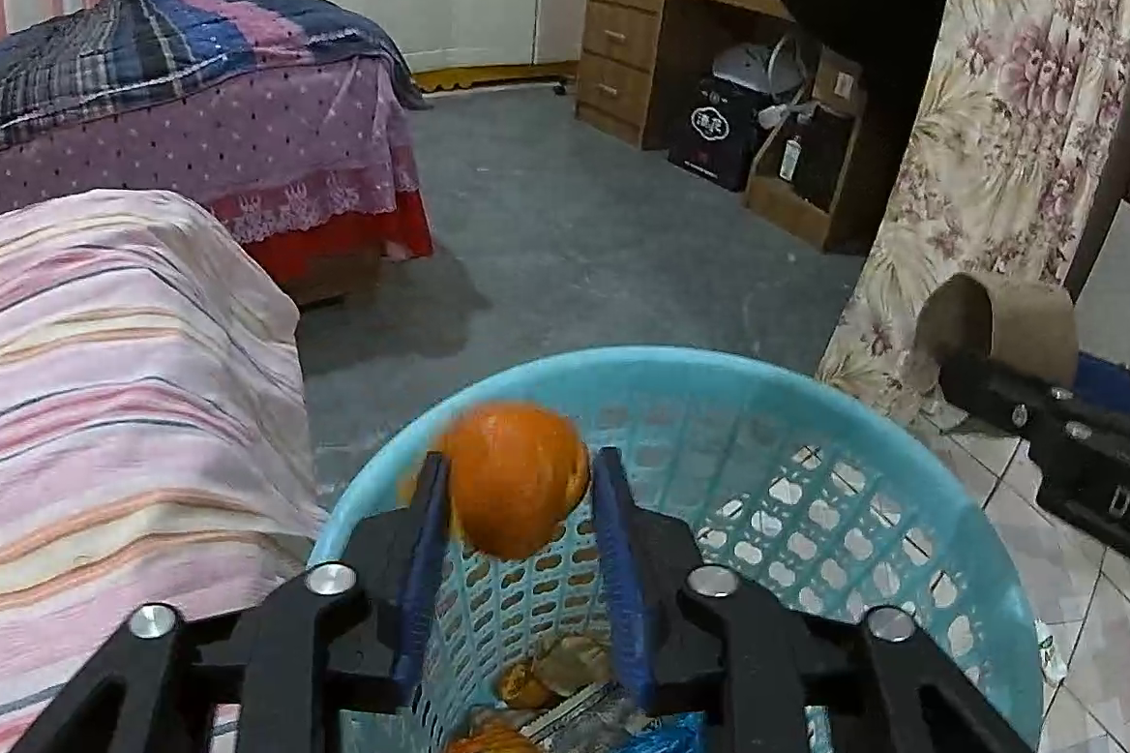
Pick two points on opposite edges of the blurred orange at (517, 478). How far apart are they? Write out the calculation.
Actual span ≈ 3.1 cm
Endpoints: (500, 402), (534, 553)
Apparent span = √((534 - 500)² + (553 - 402)²) = 155 px
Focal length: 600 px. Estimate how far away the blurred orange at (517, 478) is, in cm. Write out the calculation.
Distance from the camera = focal length · actual span / apparent span = 600 · 3.1 / 155 = 12.0 cm
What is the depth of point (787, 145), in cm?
152.7
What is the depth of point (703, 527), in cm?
28.4
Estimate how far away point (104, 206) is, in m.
0.338
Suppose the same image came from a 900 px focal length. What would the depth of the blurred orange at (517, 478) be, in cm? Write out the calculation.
Distance from the camera = focal length · actual span / apparent span = 900 · 3.1 / 155 = 18.0 cm
